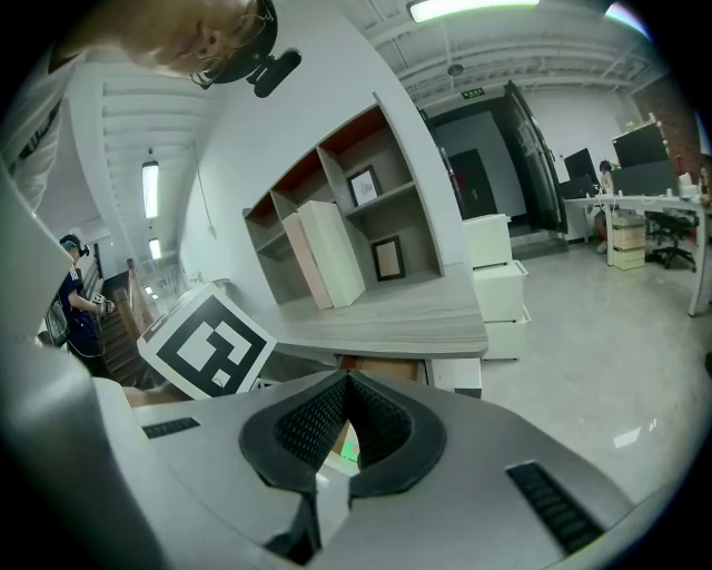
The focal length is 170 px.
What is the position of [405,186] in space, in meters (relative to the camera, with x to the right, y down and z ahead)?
(0.144, -0.275, 0.414)

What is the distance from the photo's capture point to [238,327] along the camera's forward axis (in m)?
0.10

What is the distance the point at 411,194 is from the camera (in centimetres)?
48.7

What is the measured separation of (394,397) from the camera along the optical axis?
0.07m

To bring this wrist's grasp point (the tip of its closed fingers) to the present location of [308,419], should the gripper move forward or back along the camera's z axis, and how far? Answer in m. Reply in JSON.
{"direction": "back", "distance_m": 0.039}

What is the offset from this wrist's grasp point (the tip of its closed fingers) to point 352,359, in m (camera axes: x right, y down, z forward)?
(0.004, 0.128, 0.292)

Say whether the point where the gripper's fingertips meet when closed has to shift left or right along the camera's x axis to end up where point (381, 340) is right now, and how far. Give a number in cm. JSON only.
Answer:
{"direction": "right", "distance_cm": 5.3}

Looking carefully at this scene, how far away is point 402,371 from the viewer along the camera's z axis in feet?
1.09

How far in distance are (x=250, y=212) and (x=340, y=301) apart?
29.05 inches

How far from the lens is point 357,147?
1.752ft

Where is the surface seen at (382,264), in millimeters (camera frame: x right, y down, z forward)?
(111, -84, 637)

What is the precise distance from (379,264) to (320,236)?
27.4 cm

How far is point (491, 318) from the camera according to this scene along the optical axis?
2.443ft

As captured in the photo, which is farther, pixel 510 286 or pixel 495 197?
pixel 495 197

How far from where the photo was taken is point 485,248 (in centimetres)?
77.2

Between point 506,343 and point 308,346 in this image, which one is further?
point 506,343

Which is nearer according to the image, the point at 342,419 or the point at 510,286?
the point at 342,419

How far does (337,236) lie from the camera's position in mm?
510

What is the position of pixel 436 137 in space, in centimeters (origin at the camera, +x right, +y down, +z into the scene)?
(181.7, -323.9, 273.2)

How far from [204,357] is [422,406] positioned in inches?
4.58

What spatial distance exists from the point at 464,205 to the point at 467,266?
13.764ft

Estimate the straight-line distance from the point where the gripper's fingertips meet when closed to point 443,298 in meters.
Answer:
0.29

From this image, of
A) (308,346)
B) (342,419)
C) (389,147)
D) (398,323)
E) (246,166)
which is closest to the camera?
(342,419)

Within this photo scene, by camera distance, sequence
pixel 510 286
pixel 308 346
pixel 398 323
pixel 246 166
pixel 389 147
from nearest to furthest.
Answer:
pixel 398 323 → pixel 308 346 → pixel 389 147 → pixel 510 286 → pixel 246 166

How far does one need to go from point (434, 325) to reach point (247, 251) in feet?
4.29

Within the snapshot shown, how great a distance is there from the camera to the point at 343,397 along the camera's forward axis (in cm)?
9.5

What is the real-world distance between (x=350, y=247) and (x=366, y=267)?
10.2 centimetres
